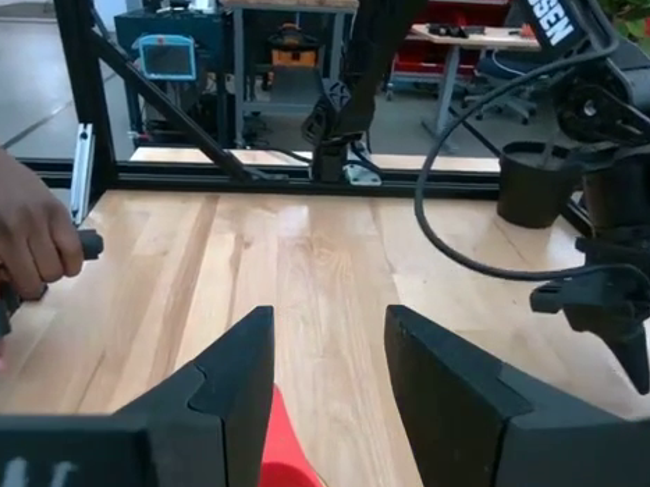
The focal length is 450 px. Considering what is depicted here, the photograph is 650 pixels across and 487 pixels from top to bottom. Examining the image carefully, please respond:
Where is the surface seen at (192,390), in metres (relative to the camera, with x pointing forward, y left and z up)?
(0.063, 0.019, -0.021)

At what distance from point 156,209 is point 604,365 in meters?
0.574

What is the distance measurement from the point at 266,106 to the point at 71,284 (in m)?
2.588

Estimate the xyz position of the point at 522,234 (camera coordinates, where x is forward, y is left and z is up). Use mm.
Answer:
(659, -275, 13)

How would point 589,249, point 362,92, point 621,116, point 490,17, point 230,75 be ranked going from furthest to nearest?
point 490,17, point 230,75, point 362,92, point 589,249, point 621,116

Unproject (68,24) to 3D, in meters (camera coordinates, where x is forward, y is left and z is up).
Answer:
(0.556, 0.332, 0.285)

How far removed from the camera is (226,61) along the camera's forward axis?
2.568 metres

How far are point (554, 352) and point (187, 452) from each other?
492 millimetres

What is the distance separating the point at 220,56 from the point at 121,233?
7.185 ft

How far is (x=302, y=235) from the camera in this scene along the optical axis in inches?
24.10

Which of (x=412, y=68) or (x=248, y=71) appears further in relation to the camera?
(x=412, y=68)

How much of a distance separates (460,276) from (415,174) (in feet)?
0.831

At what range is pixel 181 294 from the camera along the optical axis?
0.490 m

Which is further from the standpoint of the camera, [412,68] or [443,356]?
[412,68]

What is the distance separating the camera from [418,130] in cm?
357.4

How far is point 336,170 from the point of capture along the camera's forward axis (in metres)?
0.711

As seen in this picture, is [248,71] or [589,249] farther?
[248,71]

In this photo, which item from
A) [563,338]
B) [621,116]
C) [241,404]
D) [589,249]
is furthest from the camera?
[563,338]

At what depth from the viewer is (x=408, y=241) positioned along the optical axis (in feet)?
2.041

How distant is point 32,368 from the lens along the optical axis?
1.265ft

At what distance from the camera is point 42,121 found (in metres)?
3.190

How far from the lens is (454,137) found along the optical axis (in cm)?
348.4

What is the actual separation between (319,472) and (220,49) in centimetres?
252.5
